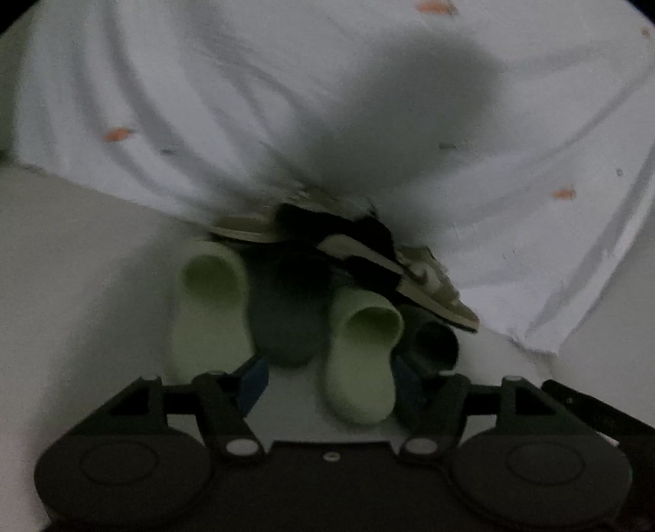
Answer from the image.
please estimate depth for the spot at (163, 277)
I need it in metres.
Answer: roughly 0.350 metres
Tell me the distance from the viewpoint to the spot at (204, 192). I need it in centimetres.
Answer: roughly 47.8 centimetres
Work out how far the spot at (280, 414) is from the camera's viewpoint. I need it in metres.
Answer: roughly 0.289 metres
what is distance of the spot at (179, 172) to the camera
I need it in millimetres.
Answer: roughly 456 millimetres
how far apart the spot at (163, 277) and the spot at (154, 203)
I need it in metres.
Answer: roughly 0.183 metres
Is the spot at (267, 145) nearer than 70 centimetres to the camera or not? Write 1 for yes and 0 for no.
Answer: 1
